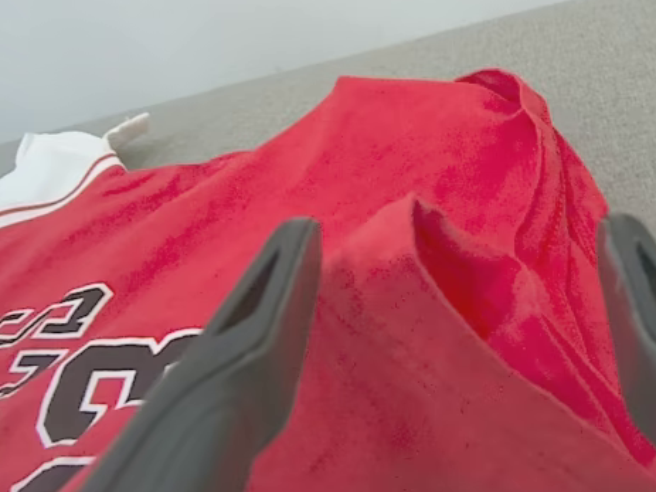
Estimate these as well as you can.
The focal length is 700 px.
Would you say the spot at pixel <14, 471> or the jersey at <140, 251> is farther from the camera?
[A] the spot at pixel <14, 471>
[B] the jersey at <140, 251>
B

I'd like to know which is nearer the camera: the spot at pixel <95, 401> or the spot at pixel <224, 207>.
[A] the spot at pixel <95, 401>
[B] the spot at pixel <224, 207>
A

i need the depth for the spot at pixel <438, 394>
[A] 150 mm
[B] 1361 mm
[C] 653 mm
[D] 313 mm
A

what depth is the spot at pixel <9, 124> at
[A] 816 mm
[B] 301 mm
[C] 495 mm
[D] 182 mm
A

